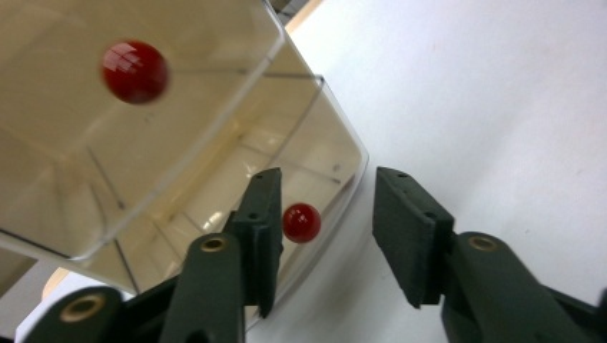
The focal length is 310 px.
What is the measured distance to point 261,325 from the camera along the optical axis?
0.575ft

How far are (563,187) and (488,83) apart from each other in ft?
0.287

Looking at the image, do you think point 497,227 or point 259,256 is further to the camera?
point 497,227

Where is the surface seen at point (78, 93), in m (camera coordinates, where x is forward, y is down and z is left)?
(0.215, -0.055, 0.157)

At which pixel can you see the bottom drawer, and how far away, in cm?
(315, 153), 21.7 cm

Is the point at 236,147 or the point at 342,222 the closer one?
the point at 342,222

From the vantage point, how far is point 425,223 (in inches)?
2.84

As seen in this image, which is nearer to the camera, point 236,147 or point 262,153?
point 262,153

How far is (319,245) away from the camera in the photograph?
187 mm

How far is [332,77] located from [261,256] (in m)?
0.258

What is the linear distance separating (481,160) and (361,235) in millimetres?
77

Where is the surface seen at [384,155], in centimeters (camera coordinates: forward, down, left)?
(20.8, -1.1, -5.4)

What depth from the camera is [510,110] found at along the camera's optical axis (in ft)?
0.584

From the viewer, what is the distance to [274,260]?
0.082 m

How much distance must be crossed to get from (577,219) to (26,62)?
1.025 ft

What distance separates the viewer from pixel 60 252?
0.103m

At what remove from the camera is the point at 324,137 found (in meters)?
0.200

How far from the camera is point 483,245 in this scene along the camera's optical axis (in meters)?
0.068
